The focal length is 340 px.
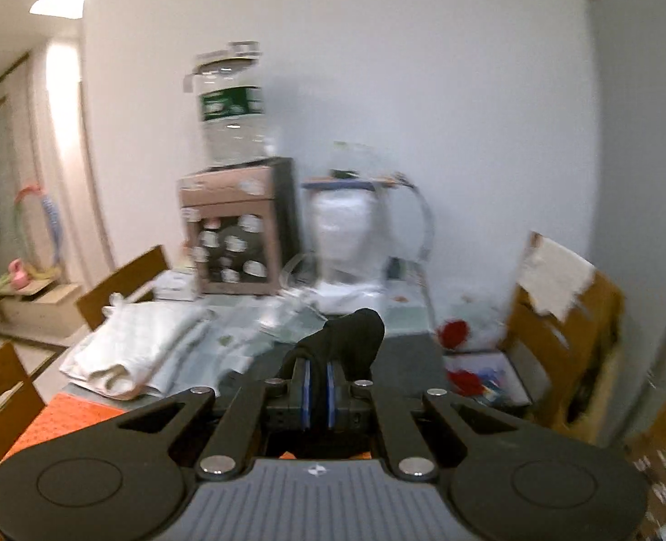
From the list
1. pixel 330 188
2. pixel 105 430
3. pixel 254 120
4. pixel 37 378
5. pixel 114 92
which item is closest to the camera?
pixel 105 430

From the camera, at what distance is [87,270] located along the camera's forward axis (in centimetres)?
236.3

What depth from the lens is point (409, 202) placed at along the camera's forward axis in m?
1.000

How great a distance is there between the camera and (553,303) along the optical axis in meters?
0.828

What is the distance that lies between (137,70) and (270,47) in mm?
522

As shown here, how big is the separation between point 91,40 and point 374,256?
142.0 centimetres

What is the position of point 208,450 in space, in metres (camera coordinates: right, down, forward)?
(-0.025, 0.036, 0.058)

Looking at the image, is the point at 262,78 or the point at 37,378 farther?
the point at 37,378

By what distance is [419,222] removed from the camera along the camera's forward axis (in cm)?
102.0

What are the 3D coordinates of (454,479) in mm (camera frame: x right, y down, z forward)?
(23, 38, 50)

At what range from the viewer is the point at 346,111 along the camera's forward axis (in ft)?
3.011

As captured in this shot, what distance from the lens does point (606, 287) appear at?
23.68 inches

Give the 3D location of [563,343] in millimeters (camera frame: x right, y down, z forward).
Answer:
(632, 189, 755)

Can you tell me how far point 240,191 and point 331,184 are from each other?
9.76 inches

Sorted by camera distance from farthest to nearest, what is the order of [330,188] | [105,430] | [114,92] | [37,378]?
[37,378], [114,92], [330,188], [105,430]

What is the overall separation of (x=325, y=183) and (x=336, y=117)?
0.332m

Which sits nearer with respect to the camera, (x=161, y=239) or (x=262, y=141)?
(x=262, y=141)

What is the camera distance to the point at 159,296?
0.904m

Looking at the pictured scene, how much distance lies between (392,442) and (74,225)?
306.4 centimetres

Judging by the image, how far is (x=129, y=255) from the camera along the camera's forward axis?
4.045ft

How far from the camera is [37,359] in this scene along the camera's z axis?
6.183ft

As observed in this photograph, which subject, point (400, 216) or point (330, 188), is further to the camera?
point (400, 216)

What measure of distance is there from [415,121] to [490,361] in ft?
2.516
